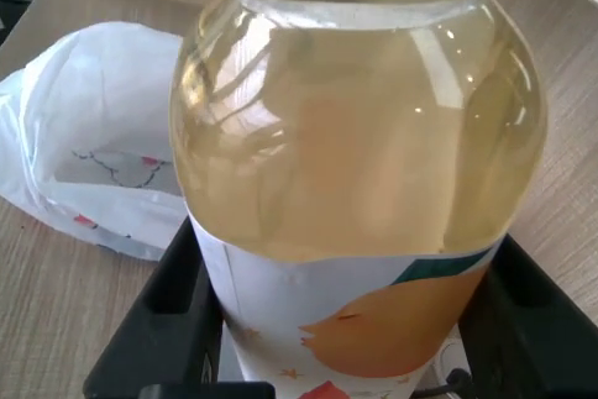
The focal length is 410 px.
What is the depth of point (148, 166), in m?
0.35
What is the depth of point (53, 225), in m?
0.27
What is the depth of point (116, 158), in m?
0.34
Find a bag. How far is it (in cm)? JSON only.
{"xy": [64, 129], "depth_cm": 25.4}
